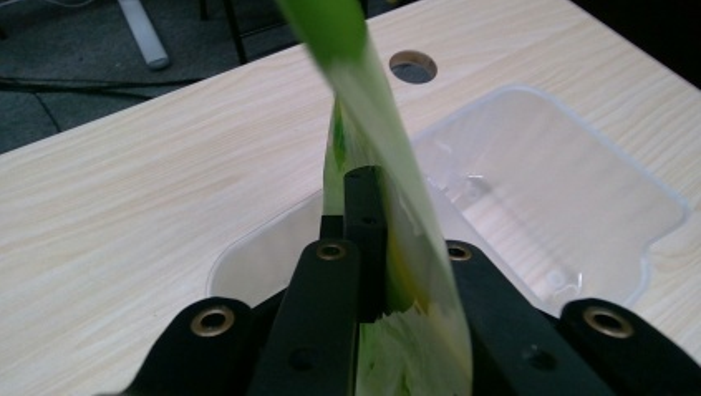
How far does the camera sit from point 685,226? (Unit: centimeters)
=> The camera is 29.8 cm from point 685,226.
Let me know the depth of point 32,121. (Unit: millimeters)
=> It's 1056 mm away.
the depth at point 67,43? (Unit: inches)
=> That's 47.7 in.
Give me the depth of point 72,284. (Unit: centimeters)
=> It's roughly 24.1 cm from the lens.
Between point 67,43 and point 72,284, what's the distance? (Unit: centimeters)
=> Best guess: 137.3 cm.
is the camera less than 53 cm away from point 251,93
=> Yes.
